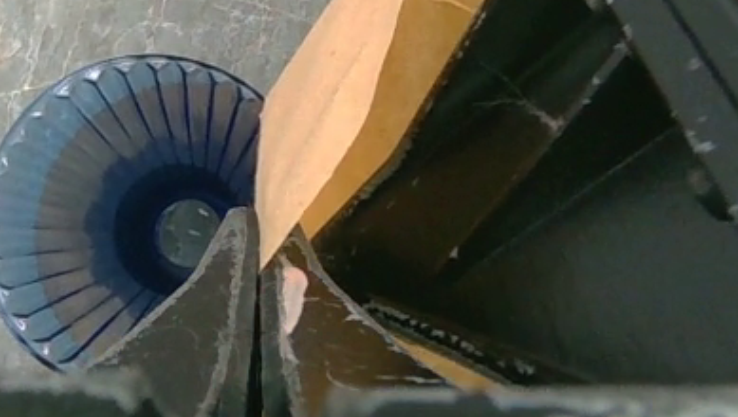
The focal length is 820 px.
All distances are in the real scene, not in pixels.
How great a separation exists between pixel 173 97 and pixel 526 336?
152 mm

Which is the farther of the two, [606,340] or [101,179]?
[101,179]

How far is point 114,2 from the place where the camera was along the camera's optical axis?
0.424 m

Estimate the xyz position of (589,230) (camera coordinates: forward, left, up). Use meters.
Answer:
(0.117, -0.029, -0.003)

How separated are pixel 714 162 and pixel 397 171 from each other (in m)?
0.060

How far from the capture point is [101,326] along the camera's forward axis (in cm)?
24.6

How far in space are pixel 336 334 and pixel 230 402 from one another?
2.0cm

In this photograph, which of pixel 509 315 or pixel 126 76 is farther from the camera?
pixel 126 76

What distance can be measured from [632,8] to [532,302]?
0.048 m

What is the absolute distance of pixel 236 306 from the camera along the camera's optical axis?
0.097 metres

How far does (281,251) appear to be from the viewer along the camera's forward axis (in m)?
0.119

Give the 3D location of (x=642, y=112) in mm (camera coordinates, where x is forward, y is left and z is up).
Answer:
(110, -35, 13)

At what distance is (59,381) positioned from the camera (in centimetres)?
3.4

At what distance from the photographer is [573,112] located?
115 mm

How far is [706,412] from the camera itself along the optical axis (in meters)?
0.036

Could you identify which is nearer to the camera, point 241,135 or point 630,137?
point 630,137

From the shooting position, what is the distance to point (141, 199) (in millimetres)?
280
